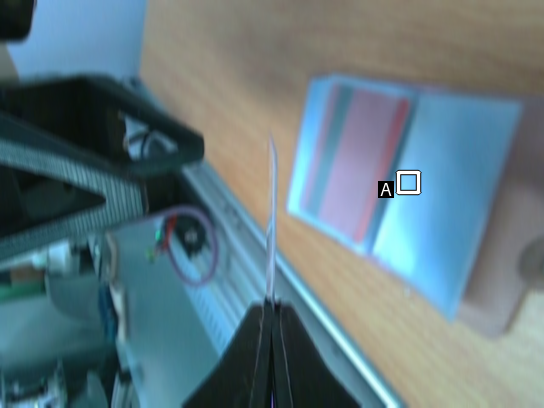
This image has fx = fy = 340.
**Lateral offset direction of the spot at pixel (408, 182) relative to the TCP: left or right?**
Right

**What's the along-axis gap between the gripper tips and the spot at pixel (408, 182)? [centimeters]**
Roughly 8.6cm

